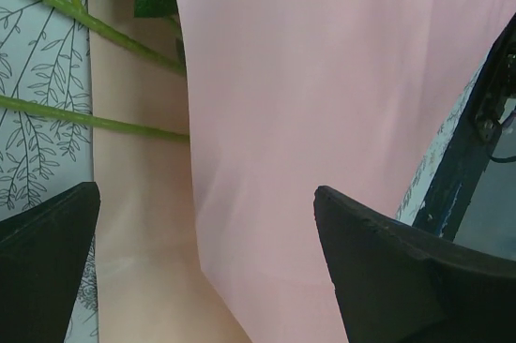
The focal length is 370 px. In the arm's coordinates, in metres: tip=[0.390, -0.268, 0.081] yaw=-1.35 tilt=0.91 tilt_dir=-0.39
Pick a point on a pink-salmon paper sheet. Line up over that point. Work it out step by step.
Pink-salmon paper sheet: pixel (338, 34)
Spot straight below the gripper: (141, 166)
Offset right in the image ~ 0.153 m
Offset up in the image ~ 0.078 m
Image right, in the arm's axes = (cos(yaw), sin(yaw)) = (cos(-1.35), sin(-1.35)) = (0.219, -0.976)
Image up, in the arm's axes = (-sin(yaw), cos(yaw)) = (0.976, 0.219)
Move = offset right * image right + offset up * image up = 0.153 * (0.219, -0.976) + 0.078 * (0.976, 0.219) = (0.110, -0.132) m
Goal = tip + move = (0.390, -0.268) + (0.110, -0.132) = (0.500, -0.400) m
Length of the move = sqrt(0.110**2 + (-0.132)**2) = 0.172 m
Lined up to begin with (within 0.02 m)? 0.172 >= 0.02, so no
